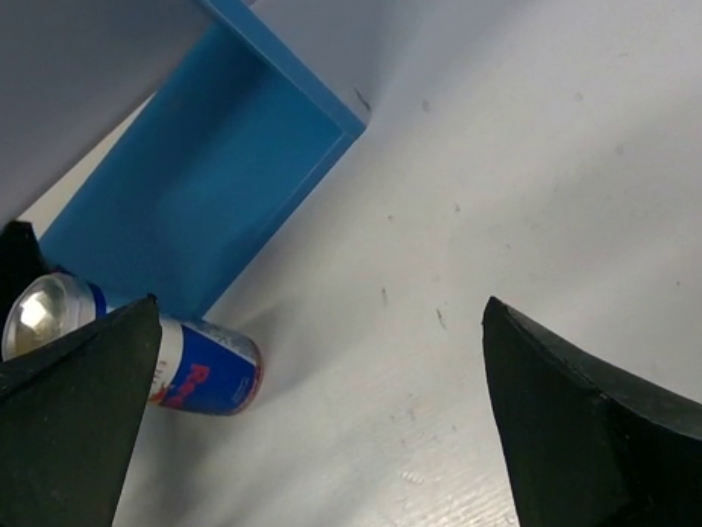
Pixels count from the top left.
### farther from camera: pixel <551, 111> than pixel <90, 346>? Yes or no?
Yes.

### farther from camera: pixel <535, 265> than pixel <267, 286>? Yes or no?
No.

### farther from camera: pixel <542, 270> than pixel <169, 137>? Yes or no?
No.

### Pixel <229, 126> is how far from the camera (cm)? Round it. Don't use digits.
Forty-three centimetres.

